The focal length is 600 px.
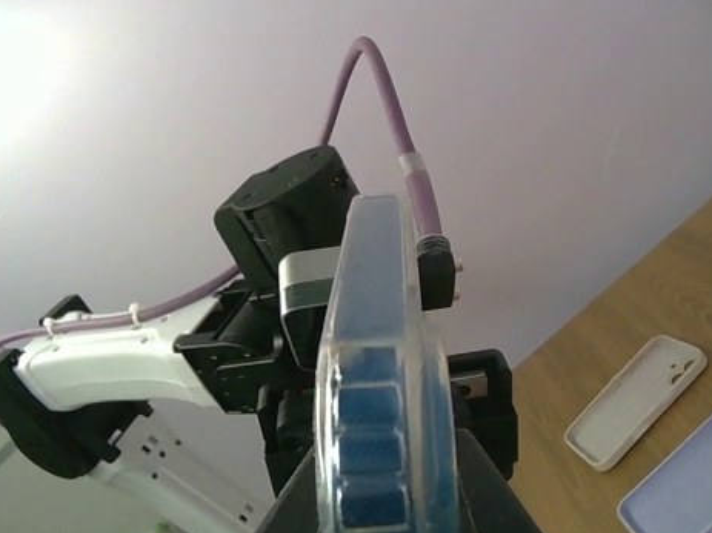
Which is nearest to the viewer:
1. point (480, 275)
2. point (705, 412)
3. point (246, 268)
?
point (246, 268)

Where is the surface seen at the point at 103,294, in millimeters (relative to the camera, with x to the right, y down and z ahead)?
(-337, 37, 825)

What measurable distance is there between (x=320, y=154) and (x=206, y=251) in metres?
0.541

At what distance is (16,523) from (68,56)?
71.0cm

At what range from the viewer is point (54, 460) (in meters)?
0.487

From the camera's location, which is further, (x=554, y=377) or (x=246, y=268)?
(x=554, y=377)

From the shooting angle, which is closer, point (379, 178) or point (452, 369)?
point (452, 369)

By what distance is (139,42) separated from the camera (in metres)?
0.728

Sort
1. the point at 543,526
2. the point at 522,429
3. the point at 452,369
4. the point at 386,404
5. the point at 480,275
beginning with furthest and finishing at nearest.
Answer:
the point at 480,275
the point at 522,429
the point at 543,526
the point at 452,369
the point at 386,404

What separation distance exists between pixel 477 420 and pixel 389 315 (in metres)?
0.185

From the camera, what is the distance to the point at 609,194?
0.782 m

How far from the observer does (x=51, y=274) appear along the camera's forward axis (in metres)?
0.820

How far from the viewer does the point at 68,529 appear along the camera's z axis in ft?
3.165

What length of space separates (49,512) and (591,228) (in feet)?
2.998

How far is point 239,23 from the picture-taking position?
72.1 centimetres

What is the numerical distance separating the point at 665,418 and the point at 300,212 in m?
0.440

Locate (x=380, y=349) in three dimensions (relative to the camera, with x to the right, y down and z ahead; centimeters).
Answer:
(0.3, 0.9, 6.8)

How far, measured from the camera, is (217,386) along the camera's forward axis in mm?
359

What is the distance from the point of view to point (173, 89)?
0.745m

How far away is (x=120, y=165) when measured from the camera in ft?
2.538

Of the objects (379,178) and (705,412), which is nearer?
(705,412)

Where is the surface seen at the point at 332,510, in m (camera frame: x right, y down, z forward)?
(-0.002, 0.025, 0.062)

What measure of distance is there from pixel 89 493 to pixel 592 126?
0.909 metres
